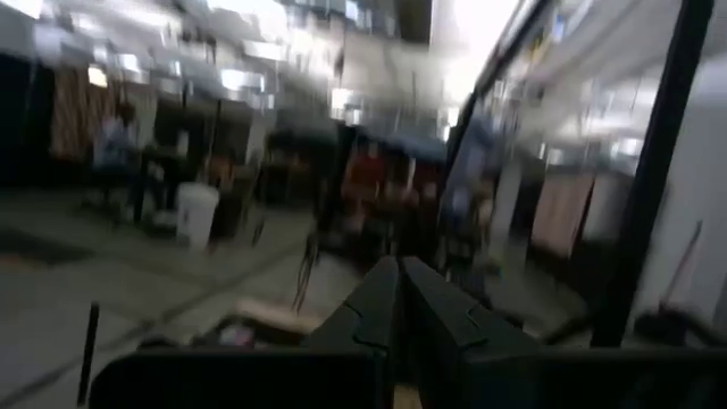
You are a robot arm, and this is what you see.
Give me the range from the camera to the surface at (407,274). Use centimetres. 9 centimetres
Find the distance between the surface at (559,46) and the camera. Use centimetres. 371 centimetres
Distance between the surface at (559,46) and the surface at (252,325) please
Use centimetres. 412 centimetres
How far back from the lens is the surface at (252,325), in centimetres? 80 centimetres
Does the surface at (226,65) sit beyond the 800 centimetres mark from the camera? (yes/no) no
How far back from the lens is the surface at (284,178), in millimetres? 5268 millimetres
